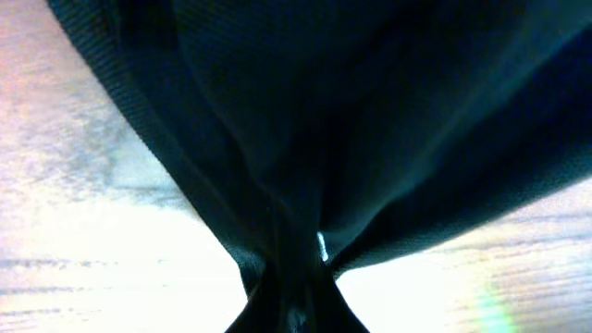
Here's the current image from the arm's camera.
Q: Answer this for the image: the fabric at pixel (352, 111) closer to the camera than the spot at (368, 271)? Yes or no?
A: Yes.
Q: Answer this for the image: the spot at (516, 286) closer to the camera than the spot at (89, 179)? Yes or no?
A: No.
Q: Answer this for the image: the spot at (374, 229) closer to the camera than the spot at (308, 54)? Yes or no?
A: No.
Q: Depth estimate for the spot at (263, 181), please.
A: 81 millimetres.
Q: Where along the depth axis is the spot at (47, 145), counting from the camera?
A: 75 millimetres.
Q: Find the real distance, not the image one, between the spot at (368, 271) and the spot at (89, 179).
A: 88 millimetres.
